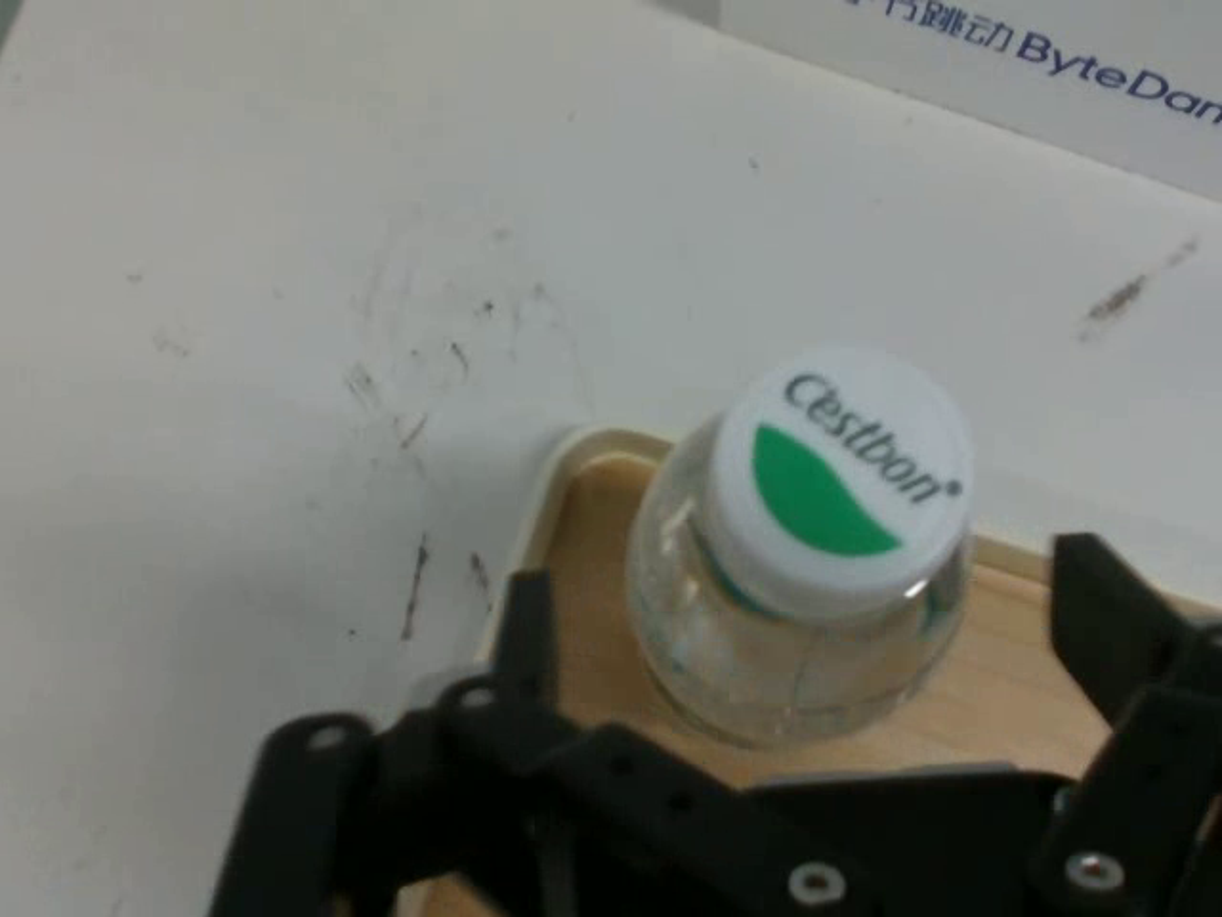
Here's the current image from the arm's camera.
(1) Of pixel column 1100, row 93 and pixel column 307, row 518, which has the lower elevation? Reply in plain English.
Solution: Of pixel column 1100, row 93 and pixel column 307, row 518, pixel column 307, row 518 is lower.
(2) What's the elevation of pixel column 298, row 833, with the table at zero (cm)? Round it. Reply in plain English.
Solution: Measured up from the table, pixel column 298, row 833 is at 20 cm.
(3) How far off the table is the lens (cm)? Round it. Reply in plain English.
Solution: The camera is 32 cm above the table.
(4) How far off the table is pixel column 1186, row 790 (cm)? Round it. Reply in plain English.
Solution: Measured up from the table, pixel column 1186, row 790 is at 21 cm.
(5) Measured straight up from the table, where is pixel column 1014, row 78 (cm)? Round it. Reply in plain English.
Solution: Relative to the table, the height of pixel column 1014, row 78 is 2 cm.
